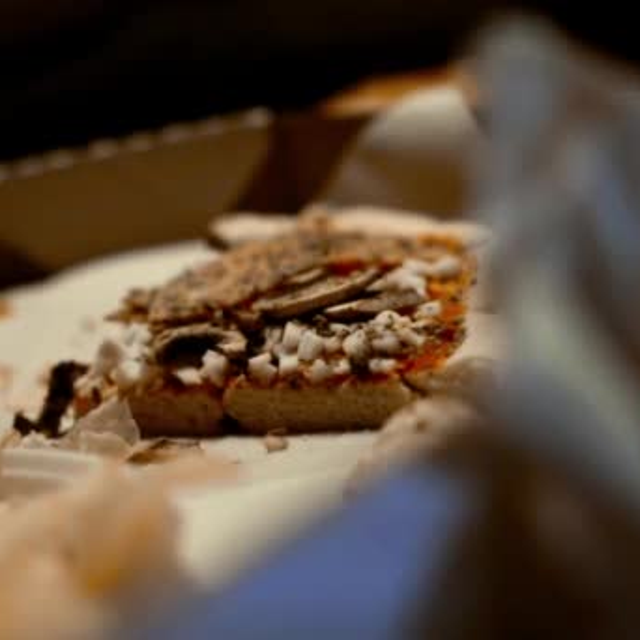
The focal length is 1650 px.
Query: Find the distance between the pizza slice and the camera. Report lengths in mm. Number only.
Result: 438
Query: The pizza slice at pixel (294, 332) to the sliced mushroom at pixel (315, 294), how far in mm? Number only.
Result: 14
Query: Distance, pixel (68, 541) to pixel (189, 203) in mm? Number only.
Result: 274
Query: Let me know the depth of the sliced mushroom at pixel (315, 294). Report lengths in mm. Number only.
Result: 446
